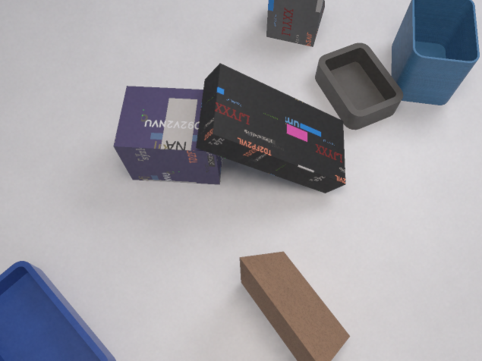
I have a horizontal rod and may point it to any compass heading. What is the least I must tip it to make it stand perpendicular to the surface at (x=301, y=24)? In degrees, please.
0 degrees.
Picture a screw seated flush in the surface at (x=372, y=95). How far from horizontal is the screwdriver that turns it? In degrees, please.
90 degrees.
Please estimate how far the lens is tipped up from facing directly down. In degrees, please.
25 degrees.
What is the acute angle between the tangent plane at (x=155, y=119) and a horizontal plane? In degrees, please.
0 degrees.
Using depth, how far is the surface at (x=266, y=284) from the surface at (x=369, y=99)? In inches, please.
11.1 in.
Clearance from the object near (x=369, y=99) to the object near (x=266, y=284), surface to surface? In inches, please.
6.6 in.
